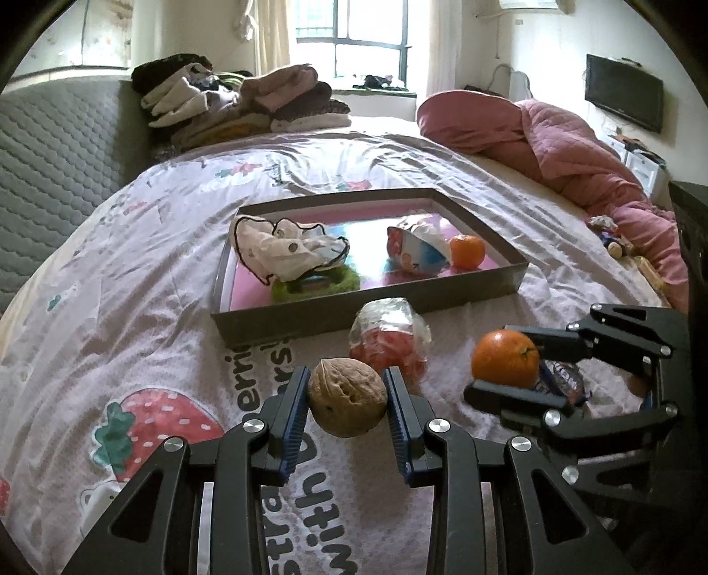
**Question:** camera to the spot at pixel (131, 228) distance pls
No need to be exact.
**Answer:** It's about 37 centimetres away.

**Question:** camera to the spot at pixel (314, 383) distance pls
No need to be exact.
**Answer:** It's about 11 centimetres away.

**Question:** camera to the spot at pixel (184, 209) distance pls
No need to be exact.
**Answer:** It's about 41 centimetres away.

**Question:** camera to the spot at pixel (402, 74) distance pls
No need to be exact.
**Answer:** It's about 254 centimetres away.

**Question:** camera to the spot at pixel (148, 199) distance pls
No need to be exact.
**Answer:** It's about 46 centimetres away.

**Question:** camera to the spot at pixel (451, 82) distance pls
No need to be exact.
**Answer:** It's about 208 centimetres away.

